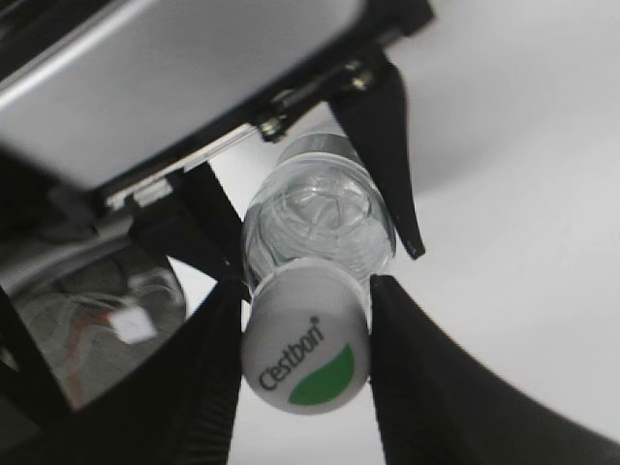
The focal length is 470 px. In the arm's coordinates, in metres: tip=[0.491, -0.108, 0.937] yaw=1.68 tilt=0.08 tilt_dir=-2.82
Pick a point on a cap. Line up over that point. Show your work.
Cap: at (307, 351)
Where the gripper would land: (307, 314)
Offset right in the image: about 0.000 m
Offset up in the image: about 0.001 m
Image right, in the arm's axes = (cos(yaw), sin(yaw)) = (cos(1.68), sin(1.68)) = (-0.109, 0.994)
Image up, in the arm's axes = (-sin(yaw), cos(yaw)) = (-0.994, -0.109)
Move = offset right * image right + offset up * image up = 0.000 * (-0.109, 0.994) + 0.001 * (-0.994, -0.109) = (-0.001, 0.000) m
Goal = tip + move = (0.491, -0.108) + (-0.001, 0.000) = (0.490, -0.108) m
Length of the move = sqrt((-0.001)^2 + 0.000^2) = 0.001 m
Lined up already (within 0.02 m)? 0.001 < 0.02, so yes
